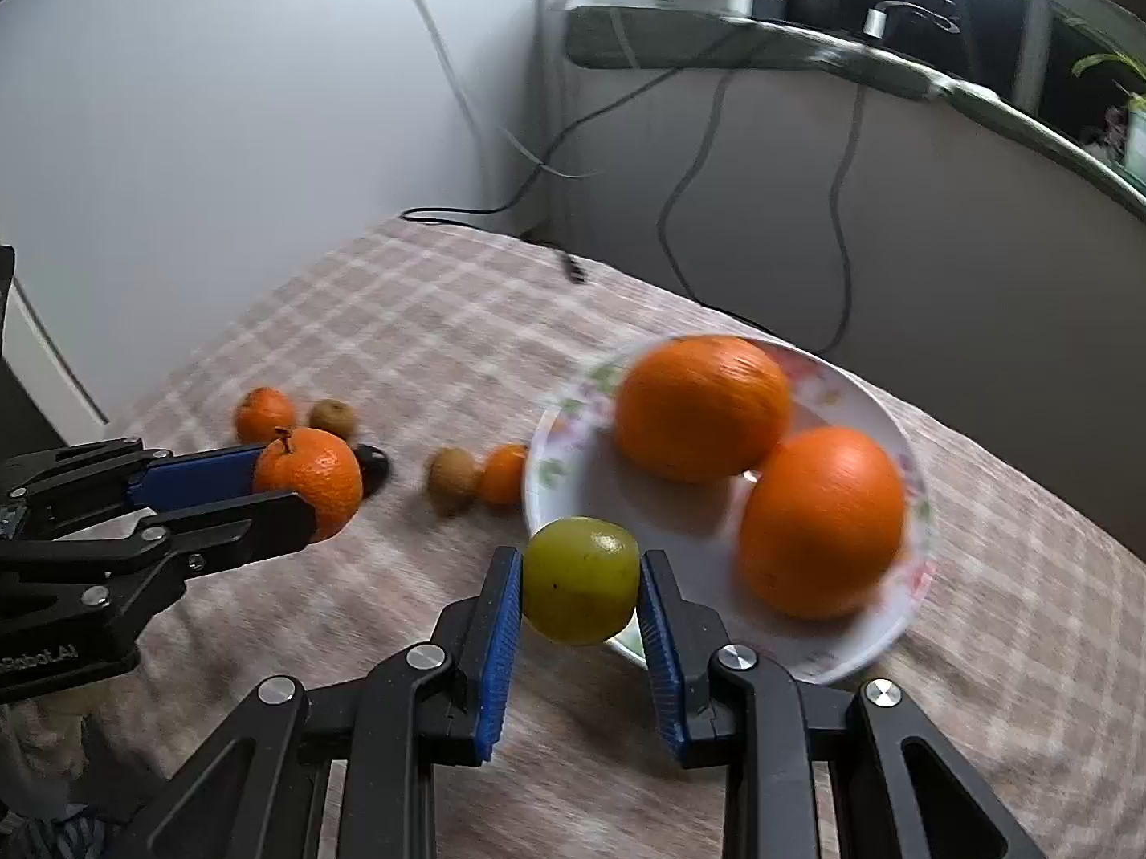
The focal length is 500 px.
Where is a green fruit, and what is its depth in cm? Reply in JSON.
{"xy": [581, 592], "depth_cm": 11.1}
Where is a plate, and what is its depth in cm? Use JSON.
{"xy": [913, 574], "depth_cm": 15.9}
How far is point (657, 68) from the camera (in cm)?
42.8
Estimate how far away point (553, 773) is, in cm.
14.7
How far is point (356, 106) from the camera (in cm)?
36.1
